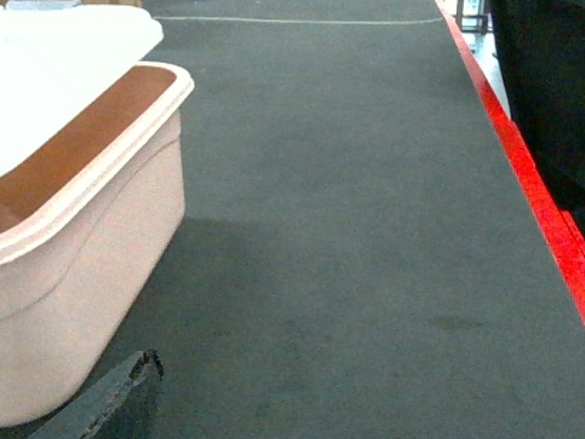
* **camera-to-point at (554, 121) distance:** 38.4 in
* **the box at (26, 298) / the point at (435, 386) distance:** 10.0 in
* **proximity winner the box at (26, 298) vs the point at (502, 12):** the box at (26, 298)
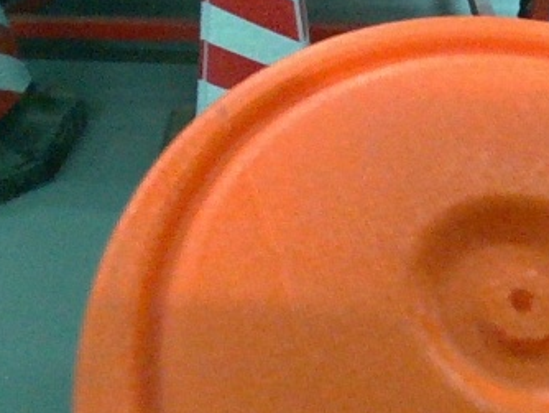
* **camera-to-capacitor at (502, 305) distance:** 2.8 in
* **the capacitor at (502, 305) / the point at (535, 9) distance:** 54.1 in
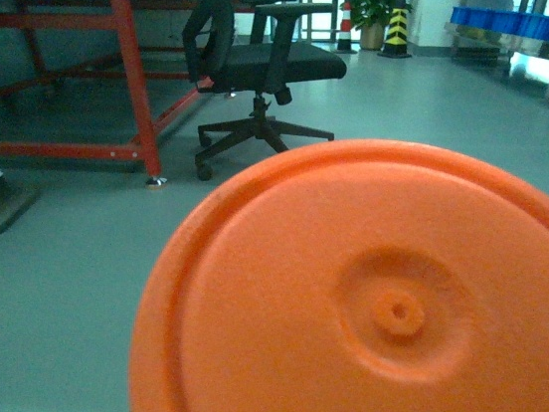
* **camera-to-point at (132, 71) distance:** 52.0 in
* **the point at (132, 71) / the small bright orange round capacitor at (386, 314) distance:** 55.5 in
